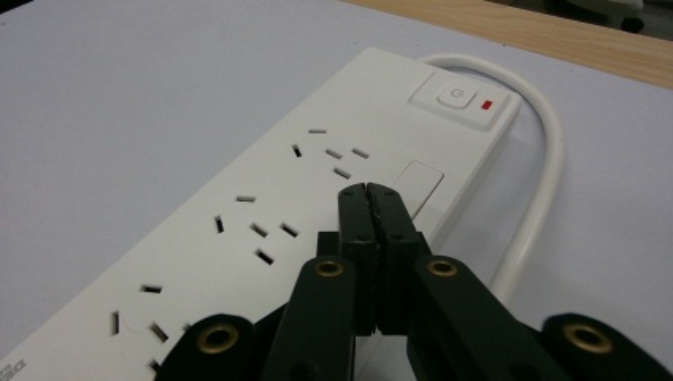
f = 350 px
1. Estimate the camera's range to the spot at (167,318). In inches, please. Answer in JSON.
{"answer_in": 4.2}
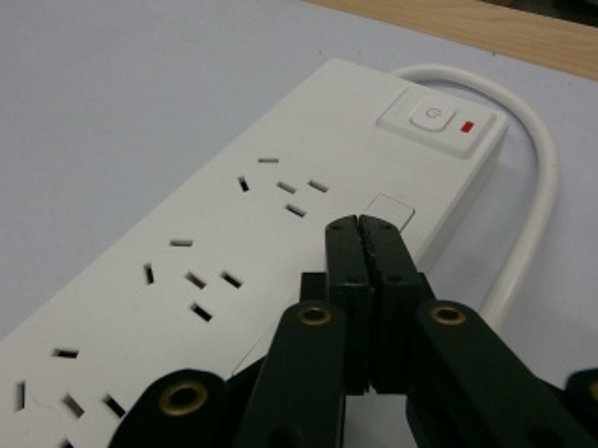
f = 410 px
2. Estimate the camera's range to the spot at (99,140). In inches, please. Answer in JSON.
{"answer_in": 8.4}
